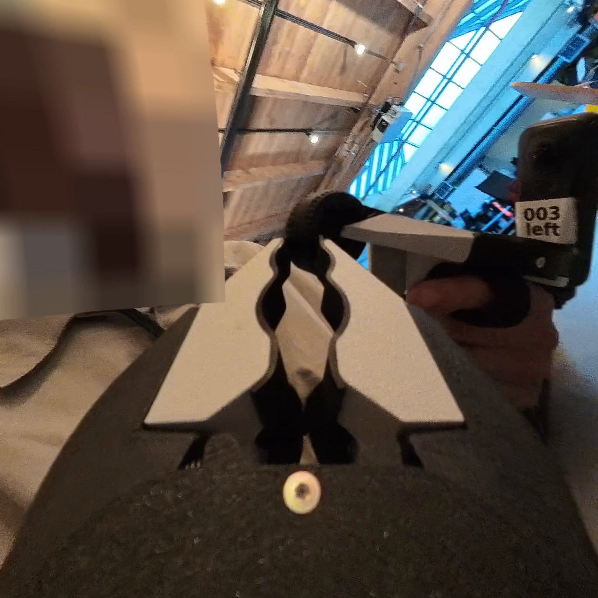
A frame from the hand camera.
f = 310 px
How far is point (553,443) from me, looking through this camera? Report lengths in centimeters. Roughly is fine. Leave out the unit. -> 20
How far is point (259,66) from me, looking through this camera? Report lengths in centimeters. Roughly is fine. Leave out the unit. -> 312
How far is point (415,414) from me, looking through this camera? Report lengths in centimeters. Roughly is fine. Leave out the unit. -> 7
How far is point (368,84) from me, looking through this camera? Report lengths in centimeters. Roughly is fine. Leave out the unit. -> 455
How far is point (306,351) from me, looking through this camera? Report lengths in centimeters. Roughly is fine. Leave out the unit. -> 33
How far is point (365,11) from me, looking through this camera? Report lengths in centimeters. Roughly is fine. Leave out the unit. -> 341
